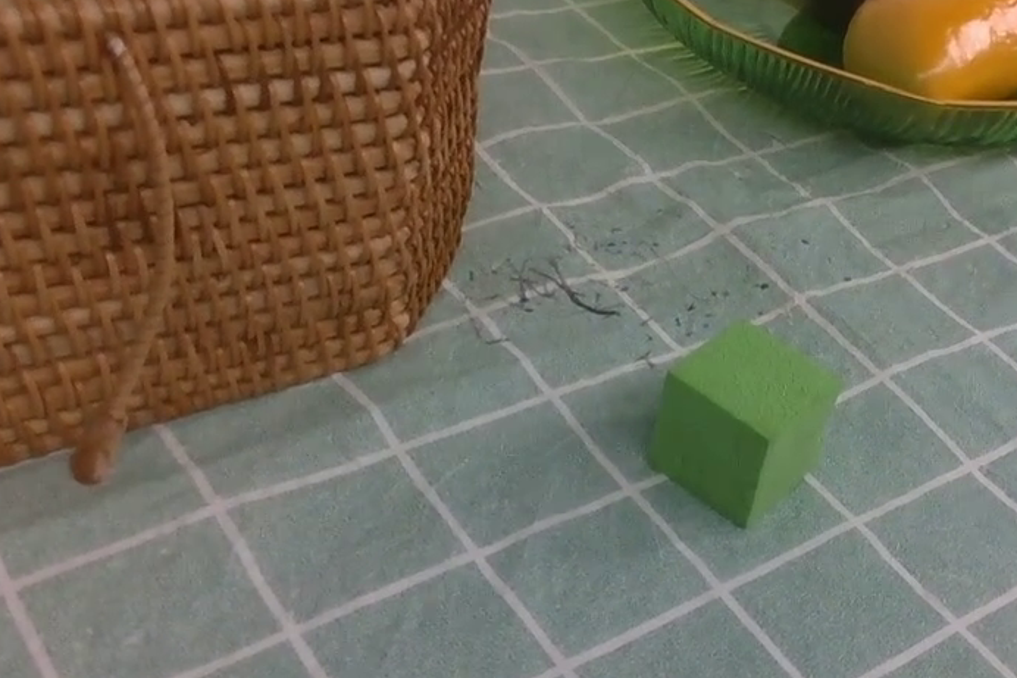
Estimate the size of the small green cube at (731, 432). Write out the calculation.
True size ≈ 4.8 cm
Endpoints: (690, 493), (791, 347)
Size in pixels = √((791 − 690)² + (493 − 347)²) = 178 px
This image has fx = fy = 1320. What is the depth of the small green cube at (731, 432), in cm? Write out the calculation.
Depth = focal length × true size ÷ size in pixels = 1320 × 4.8 ÷ 178 = 35.6 cm
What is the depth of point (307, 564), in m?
0.32
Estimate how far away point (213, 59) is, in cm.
28.5
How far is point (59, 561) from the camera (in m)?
0.30
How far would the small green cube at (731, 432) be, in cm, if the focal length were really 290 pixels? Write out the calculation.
Depth = focal length × true size ÷ size in pixels = 290 × 4.8 ÷ 178 = 7.8 cm
